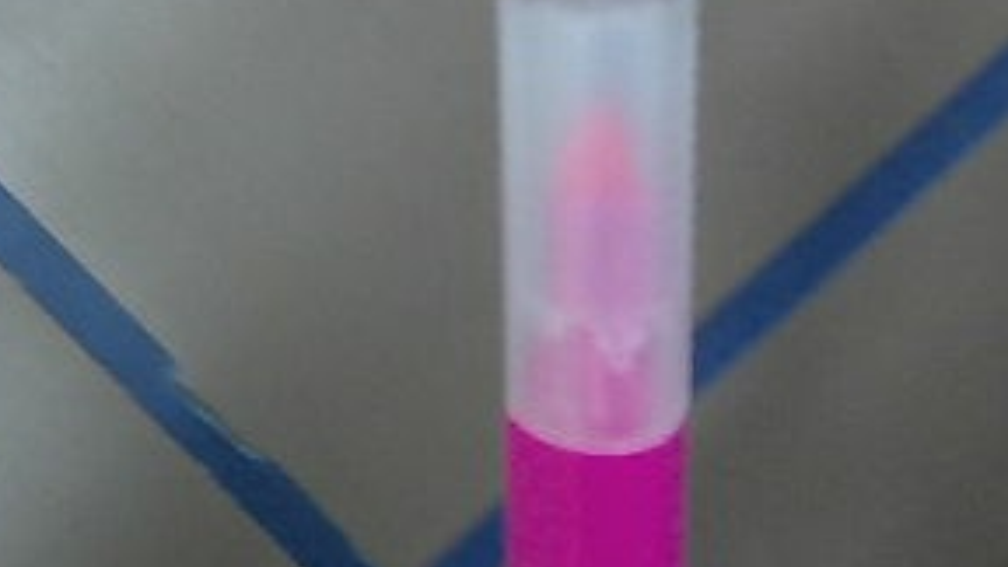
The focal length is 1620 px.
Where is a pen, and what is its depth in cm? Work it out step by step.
Pixel: (600, 54)
Opposite edges: (509, 511), (680, 511)
Span in pixels = 680 - 509 = 171 px
Real span: about 1.5 cm
Depth = focal length * real span / span in pixels = 1620 * 1.5 / 171 = 14.2 cm
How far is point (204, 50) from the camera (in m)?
0.275
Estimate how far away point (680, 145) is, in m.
0.137
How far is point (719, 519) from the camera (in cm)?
28.6
